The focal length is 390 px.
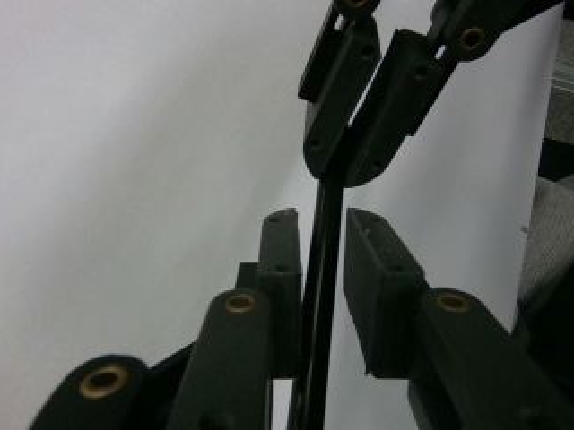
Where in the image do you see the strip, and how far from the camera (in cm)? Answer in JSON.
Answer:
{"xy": [323, 260], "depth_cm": 8.8}

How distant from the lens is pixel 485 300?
16.7cm

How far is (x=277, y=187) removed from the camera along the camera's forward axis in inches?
7.41

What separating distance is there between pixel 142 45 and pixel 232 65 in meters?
0.055

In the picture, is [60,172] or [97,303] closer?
[97,303]

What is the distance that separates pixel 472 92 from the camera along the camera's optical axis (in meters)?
0.219

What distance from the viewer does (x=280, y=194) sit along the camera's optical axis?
18.7 cm

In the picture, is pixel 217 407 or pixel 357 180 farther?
pixel 357 180

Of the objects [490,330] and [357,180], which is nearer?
[490,330]

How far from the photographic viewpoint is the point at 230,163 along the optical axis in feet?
0.635

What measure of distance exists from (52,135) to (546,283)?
0.273 m

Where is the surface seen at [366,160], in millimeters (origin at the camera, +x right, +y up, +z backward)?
(23, 15, -110)

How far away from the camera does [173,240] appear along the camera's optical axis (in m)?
0.175

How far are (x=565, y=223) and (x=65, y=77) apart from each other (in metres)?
0.296

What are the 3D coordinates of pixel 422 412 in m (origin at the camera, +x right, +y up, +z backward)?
(0.024, -0.035, -0.068)

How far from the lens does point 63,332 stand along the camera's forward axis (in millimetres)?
156

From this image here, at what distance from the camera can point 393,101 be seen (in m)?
0.098

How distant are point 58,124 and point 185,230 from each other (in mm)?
94
